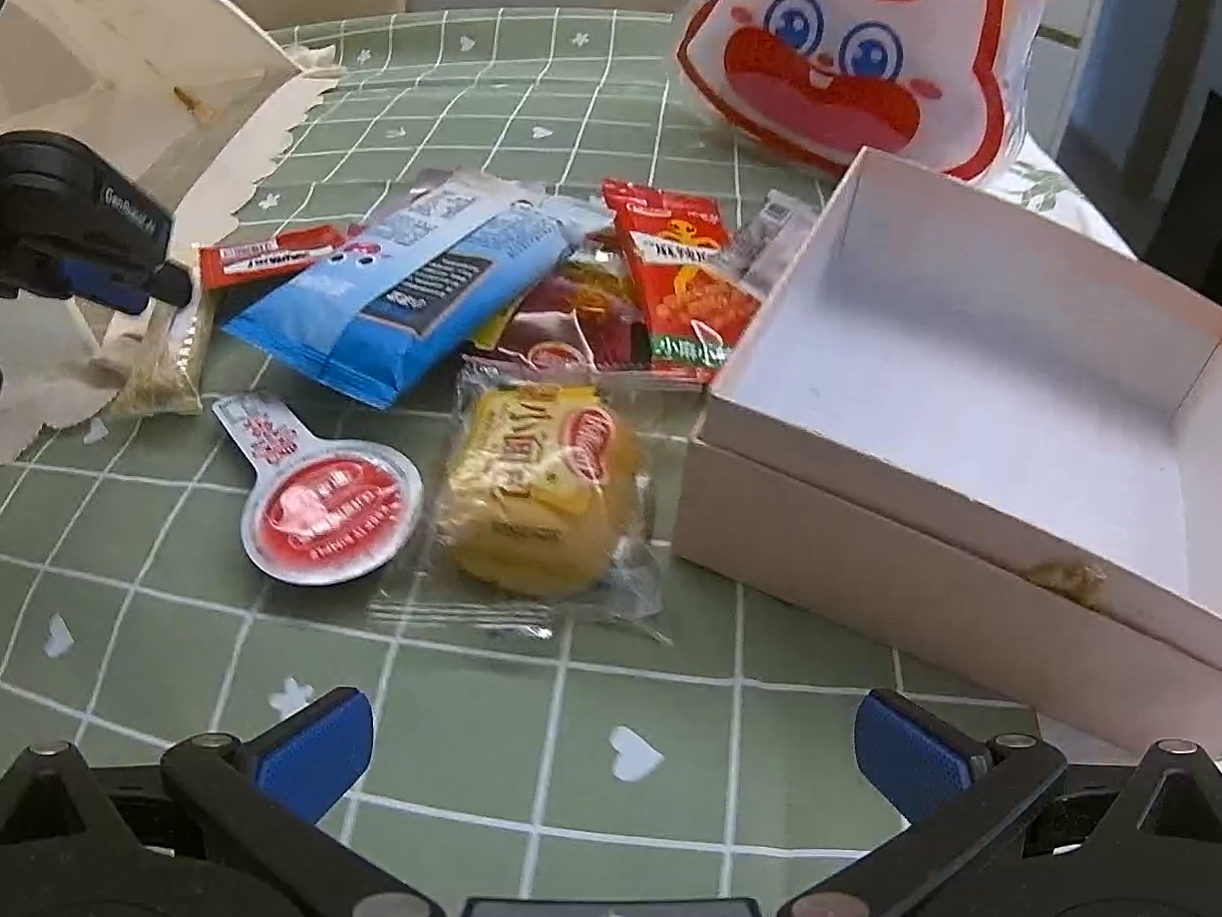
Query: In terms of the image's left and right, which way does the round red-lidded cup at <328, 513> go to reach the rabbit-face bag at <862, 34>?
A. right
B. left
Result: A
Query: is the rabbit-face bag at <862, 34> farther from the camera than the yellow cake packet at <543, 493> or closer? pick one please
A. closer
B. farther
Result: B
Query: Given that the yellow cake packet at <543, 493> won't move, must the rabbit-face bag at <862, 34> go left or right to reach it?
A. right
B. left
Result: B
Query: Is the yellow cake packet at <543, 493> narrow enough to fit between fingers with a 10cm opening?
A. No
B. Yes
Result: B
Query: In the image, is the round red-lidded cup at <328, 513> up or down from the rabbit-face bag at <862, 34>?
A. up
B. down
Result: B
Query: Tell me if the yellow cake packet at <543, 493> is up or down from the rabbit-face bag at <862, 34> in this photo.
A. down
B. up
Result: A
